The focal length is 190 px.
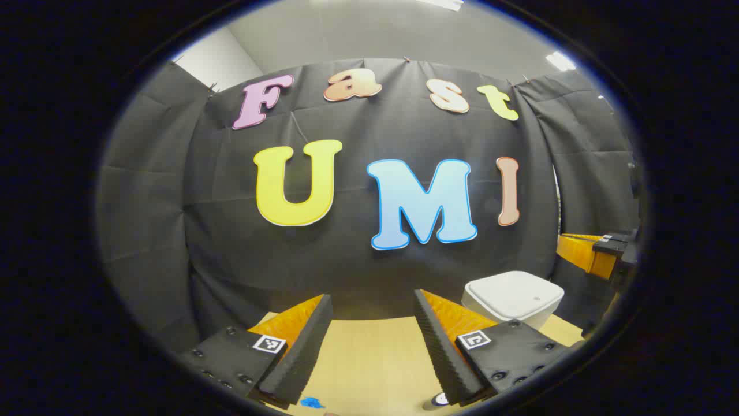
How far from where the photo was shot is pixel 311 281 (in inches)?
23.30

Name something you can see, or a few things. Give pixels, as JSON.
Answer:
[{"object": "white desktop bin", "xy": [512, 297]}, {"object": "wooden table", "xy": [369, 352]}]

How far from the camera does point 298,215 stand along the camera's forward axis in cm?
59.0

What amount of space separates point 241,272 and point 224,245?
14.6 centimetres

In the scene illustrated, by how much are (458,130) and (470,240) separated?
46.9cm

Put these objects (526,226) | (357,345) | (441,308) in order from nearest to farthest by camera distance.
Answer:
(441,308)
(357,345)
(526,226)

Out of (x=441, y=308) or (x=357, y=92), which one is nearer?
(x=441, y=308)

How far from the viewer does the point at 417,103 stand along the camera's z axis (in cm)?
61.4

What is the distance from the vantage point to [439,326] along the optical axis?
0.257 feet

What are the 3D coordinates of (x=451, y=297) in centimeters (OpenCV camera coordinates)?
(32.1, 37.5, 59.4)

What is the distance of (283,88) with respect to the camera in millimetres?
608

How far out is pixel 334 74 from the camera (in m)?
0.610

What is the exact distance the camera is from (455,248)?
1.912ft

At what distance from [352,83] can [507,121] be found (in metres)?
0.708

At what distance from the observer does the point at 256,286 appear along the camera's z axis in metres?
0.587

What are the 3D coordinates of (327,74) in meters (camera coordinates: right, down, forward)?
(-0.193, -0.730, 0.615)

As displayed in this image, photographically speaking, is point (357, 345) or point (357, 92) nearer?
point (357, 345)

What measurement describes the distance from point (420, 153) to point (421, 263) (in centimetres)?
43.8
